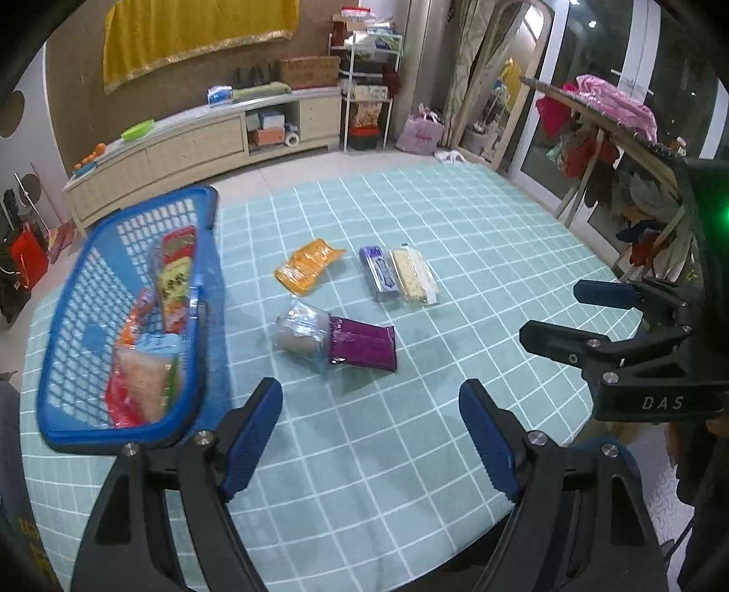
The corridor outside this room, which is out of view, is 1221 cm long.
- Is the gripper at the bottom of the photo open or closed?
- The gripper is open.
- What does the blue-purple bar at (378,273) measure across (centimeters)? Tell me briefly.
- Best guess: 3.4 centimetres.
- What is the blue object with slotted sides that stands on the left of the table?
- It is a plastic basket.
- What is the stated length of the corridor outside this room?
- The corridor is stated to be 1221 cm long.
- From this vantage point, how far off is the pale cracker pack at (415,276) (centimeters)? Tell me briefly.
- 33.7 centimetres.
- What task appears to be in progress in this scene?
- Packaged items appear to be being moved between the tabletop and a container.
